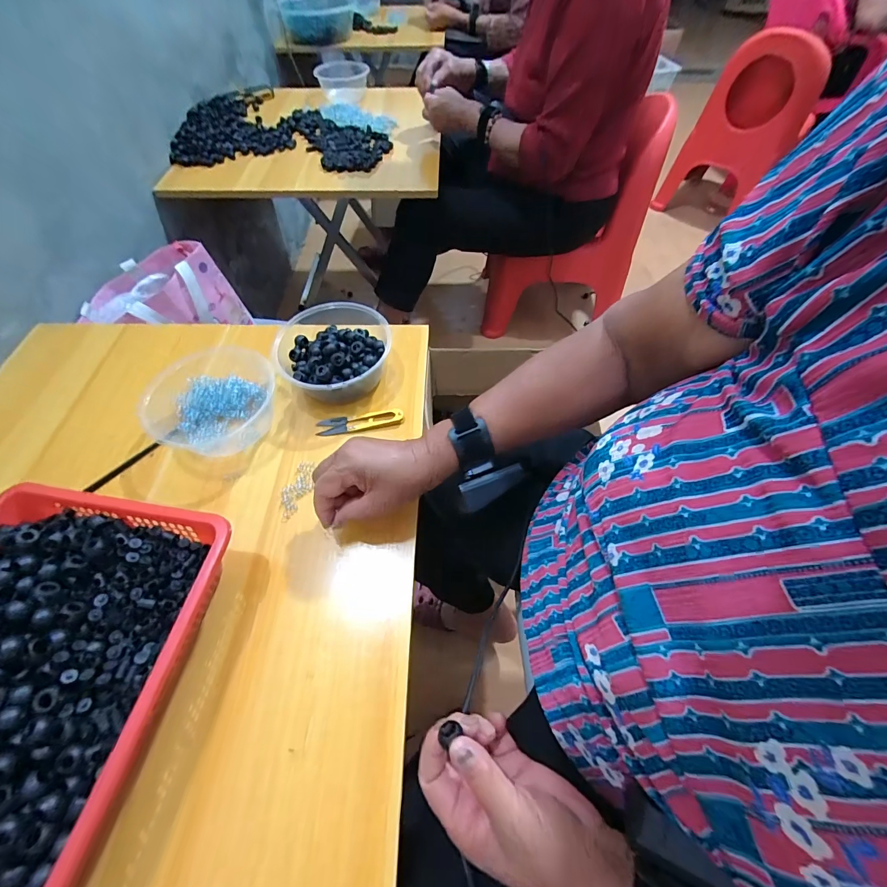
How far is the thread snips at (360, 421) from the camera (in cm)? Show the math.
Opposite edges: (319, 429), (404, 416)
True span ≈ 10.6 cm
Span in pixels = sqrt((404 - 319)^2 + (429 - 416)^2) = 86 px
Focal length ≈ 380 px
Distance = focal length * true span / span in pixels = 380 * 10.6 / 86 = 46.8 cm
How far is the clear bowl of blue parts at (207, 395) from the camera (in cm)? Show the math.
Opposite edges: (140, 404), (273, 404)
True span ≈ 15.9 cm
Span in pixels = 273 - 140 = 133 px
Distance = focal length * true span / span in pixels = 380 * 15.9 / 133 = 45.4 cm
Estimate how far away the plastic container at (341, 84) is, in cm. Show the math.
Opposite edges: (313, 74), (369, 74)
True span ≈ 15.1 cm
Span in pixels = 369 - 313 = 56 px
Distance = focal length * true span / span in pixels = 380 * 15.1 / 56 = 102.5 cm
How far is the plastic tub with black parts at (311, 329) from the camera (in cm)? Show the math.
Opposite edges: (272, 350), (390, 350)
True span ≈ 15.1 cm
Span in pixels = 390 - 272 = 118 px
Distance = focal length * true span / span in pixels = 380 * 15.1 / 118 = 48.6 cm
